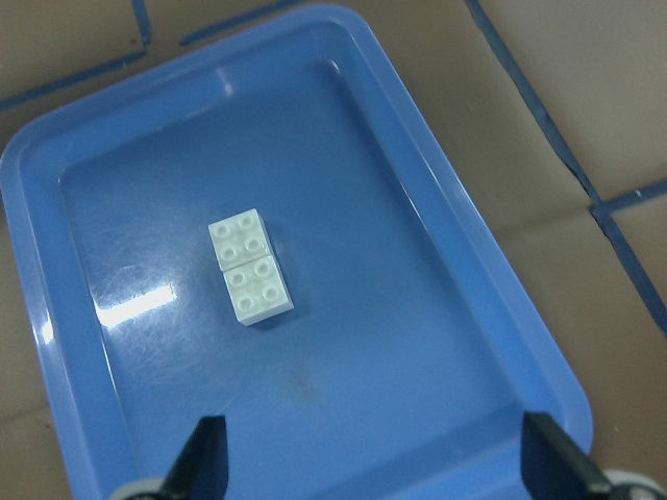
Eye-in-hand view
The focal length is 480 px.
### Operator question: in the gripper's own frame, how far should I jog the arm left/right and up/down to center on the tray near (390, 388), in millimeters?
right: 19, then down: 32

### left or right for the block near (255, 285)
left

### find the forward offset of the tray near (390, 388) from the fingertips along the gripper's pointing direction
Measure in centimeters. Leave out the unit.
11.6

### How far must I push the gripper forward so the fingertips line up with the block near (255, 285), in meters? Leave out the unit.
0.128

